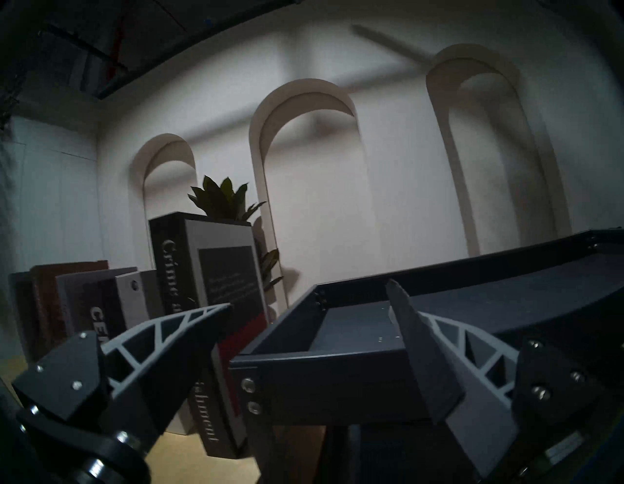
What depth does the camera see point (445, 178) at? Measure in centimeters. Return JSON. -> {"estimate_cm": 141}
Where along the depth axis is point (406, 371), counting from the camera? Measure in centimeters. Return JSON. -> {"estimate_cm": 15}
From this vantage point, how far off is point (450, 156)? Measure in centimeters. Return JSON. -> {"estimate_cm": 157}
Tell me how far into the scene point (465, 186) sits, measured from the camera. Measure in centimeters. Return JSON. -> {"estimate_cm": 155}
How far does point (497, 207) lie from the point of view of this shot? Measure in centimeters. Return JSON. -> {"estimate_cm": 150}
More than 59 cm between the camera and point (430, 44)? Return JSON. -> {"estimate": true}
